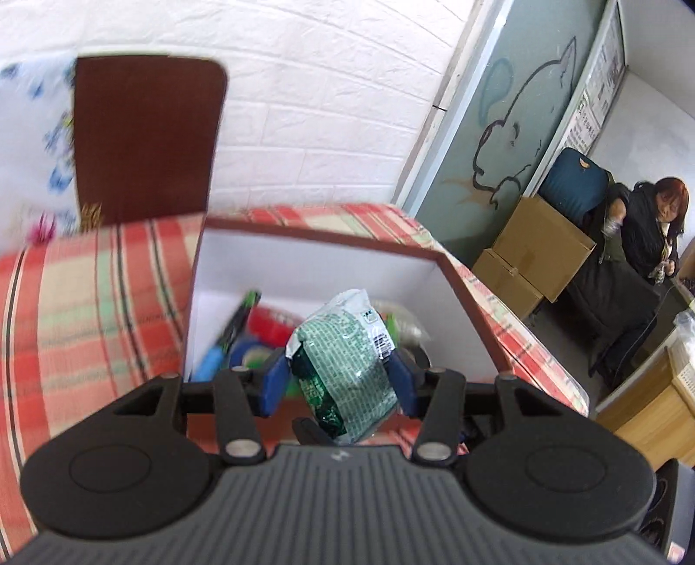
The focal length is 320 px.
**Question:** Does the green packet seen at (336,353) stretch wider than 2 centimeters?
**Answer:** Yes.

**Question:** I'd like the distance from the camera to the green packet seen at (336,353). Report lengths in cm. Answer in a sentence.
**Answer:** The green packet seen at (336,353) is at a depth of 13.6 centimeters.

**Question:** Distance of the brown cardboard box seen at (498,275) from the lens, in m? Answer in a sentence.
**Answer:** In camera coordinates, the brown cardboard box seen at (498,275) has a depth of 1.211 meters.

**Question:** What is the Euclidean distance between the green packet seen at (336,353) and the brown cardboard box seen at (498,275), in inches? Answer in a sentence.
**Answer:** In the real scene, the green packet seen at (336,353) and the brown cardboard box seen at (498,275) are separated by 49.6 inches, point to point.

